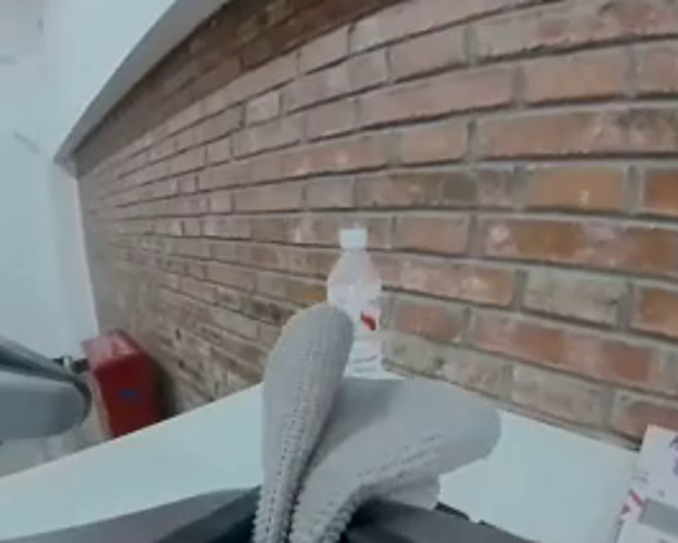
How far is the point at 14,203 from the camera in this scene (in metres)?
1.980

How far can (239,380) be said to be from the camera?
0.955m

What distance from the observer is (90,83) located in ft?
3.716

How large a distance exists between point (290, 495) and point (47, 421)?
137mm

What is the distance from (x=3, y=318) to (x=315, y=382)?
2.882 m

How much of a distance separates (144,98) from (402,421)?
4.533 feet

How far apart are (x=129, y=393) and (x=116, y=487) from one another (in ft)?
3.529

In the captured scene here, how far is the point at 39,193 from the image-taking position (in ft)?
6.829

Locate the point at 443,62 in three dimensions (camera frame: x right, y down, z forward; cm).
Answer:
(13.9, -26.9, 47.0)

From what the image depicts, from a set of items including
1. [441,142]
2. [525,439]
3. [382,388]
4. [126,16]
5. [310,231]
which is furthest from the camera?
[126,16]

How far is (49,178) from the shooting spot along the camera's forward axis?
2.081m

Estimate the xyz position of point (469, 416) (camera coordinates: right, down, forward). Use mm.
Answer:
(39, 41, 107)

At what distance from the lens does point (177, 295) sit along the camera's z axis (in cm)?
116.1

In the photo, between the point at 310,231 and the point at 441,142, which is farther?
the point at 310,231

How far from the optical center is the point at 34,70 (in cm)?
197.1

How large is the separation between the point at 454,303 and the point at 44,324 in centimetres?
272.5

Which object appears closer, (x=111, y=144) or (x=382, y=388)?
(x=382, y=388)

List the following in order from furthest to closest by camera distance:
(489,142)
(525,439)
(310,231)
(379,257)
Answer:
1. (310,231)
2. (379,257)
3. (489,142)
4. (525,439)

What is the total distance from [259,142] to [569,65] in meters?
0.563

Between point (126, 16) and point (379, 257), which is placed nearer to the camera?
point (379, 257)

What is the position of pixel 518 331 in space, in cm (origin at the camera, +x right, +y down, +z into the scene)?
(22.0, 7.1, 45.6)

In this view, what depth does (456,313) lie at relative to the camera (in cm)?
51.3

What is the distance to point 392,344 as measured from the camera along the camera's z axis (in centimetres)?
59.5
